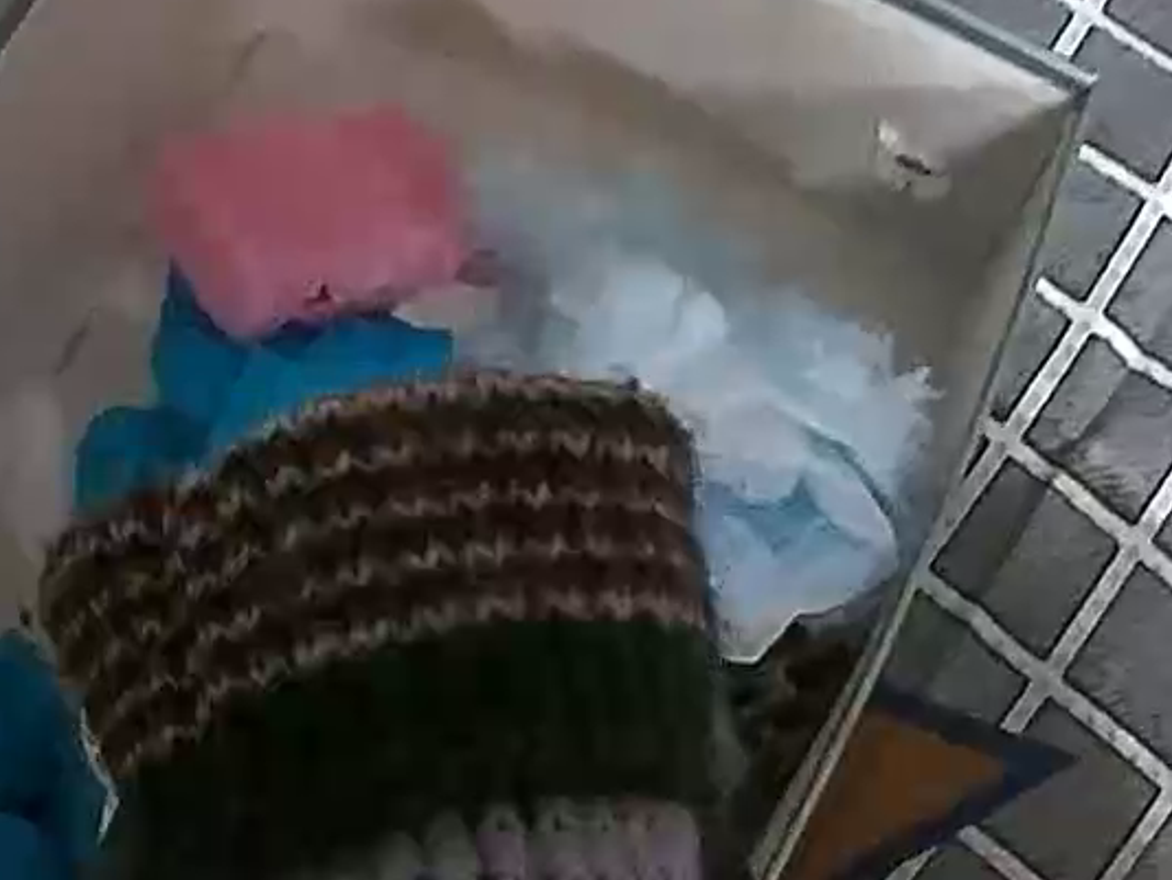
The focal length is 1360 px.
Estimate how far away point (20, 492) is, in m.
0.334
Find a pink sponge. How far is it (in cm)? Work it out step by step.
Position in the image: (325, 213)
Endpoints: (165, 246), (457, 183)
Apparent size = sqrt((457 - 165)^2 + (246 - 183)^2) = 299 px
True size: about 6.8 cm
Distance = focal length * true size / apparent size = 1360 * 6.8 / 299 = 30.9 cm
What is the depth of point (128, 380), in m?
0.337
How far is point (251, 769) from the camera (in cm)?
8.9
